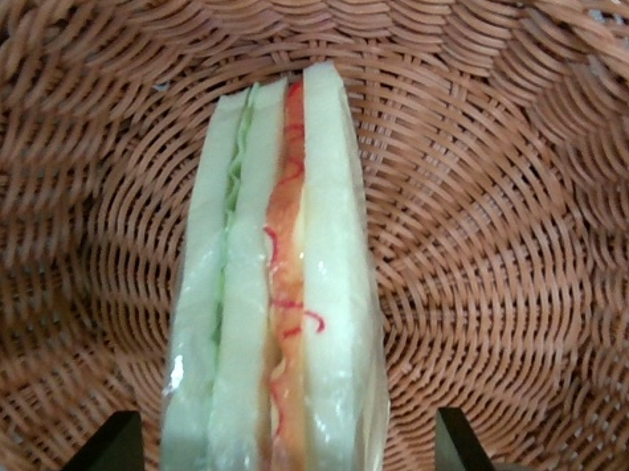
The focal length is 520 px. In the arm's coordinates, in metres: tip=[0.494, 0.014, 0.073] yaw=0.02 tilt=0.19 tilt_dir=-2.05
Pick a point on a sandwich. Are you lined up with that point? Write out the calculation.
Sandwich: at (276, 340)
Where the gripper would land: (317, 417)
Gap right in the image ≈ -0.006 m
Gap up in the image ≈ 0.040 m
Image right, in the arm's axes = (cos(yaw), sin(yaw)) = (cos(0.02), sin(0.02)) = (1.000, 0.020)
Image up, in the arm's axes = (-sin(yaw), cos(yaw)) = (-0.020, 1.000)
Move = gap right × image right + gap up × image up = -0.006 × (1.000, 0.020) + 0.040 × (-0.020, 1.000) = (-0.007, 0.040) m
Goal = tip + move = (0.494, 0.014) + (-0.007, 0.040) = (0.487, 0.054) m
Distance to move = √((-0.007)² + 0.040²) = 0.041 m
Lined up (within 0.02 m)? 0.041 ≥ 0.02, so no
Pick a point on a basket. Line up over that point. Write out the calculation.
Basket: at (564, 233)
Where the gripper would land: (317, 417)
Gap right in the image ≈ 0.088 m
Gap up in the image ≈ 0.045 m
Image right, in the arm's axes = (cos(yaw), sin(yaw)) = (cos(0.02), sin(0.02)) = (1.000, 0.020)
Image up, in the arm's axes = (-sin(yaw), cos(yaw)) = (-0.020, 1.000)
Move = gap right × image right + gap up × image up = 0.088 × (1.000, 0.020) + 0.045 × (-0.020, 1.000) = (0.087, 0.047) m
Goal = tip + move = (0.494, 0.014) + (0.087, 0.047) = (0.581, 0.061) m
Distance to move = √(0.087² + 0.047²) = 0.099 m
Already lined up (within 0.02 m)? 0.099 ≥ 0.02, so no
